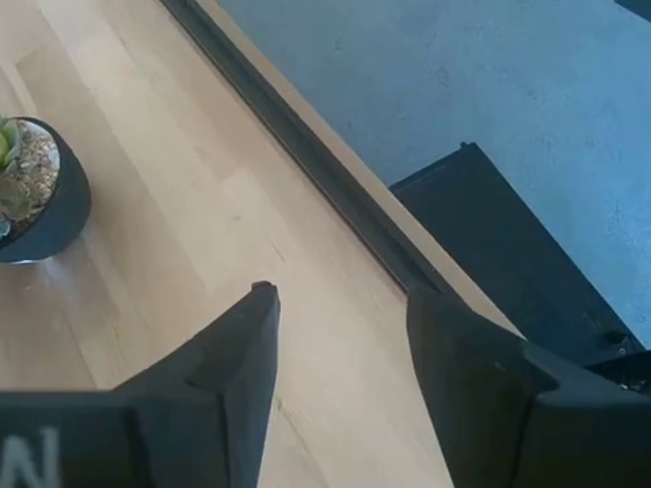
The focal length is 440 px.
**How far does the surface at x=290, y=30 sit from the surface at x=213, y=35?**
roughly 1295 mm

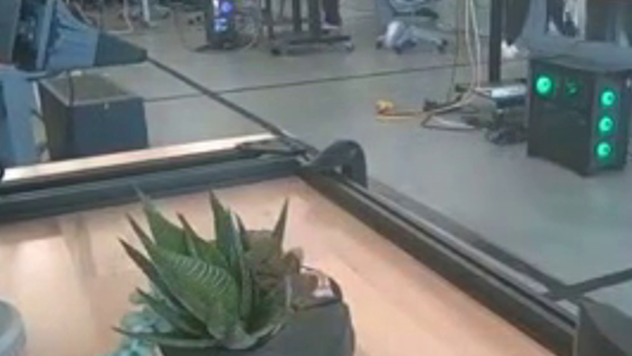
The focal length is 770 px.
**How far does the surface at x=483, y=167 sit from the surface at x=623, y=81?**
roughly 798 mm

